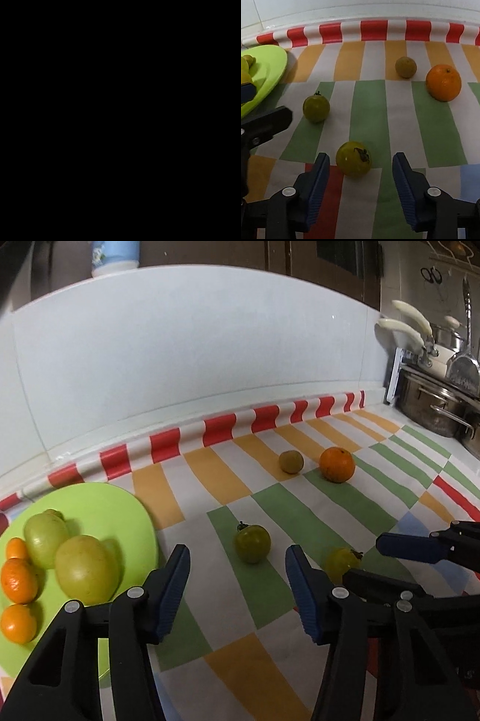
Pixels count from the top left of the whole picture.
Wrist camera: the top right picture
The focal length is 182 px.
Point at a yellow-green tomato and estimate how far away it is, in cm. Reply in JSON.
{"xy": [354, 158], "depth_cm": 13.2}
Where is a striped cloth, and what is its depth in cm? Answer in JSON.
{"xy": [441, 130], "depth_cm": 16.7}
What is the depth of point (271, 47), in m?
0.29
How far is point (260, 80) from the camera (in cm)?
24.9
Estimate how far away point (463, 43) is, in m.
0.28
